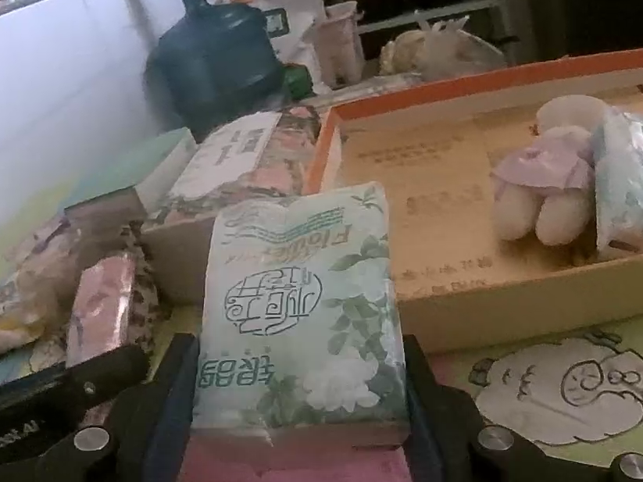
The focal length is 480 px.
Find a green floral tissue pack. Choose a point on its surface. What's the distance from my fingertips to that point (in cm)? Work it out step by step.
Where the fingertips would meet: at (302, 353), depth: about 12.9 cm
Green floral tissue pack: at (301, 312), depth: about 11.7 cm
Ahead = object depth - fingertip depth = 11.7 - 12.9 = -1.2 cm
Right of the fingertips: about 0.0 cm
Down from the fingertips: about -1.4 cm
Straight-line distance = sqrt(ahead^2 + right^2 + down^2) = sqrt((-1.2)^2 + 0.0^2 + (-1.4)^2) = 1.8 cm
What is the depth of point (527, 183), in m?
0.205
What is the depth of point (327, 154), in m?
0.326
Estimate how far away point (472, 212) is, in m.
0.252
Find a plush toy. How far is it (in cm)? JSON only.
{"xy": [544, 187], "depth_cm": 19.8}
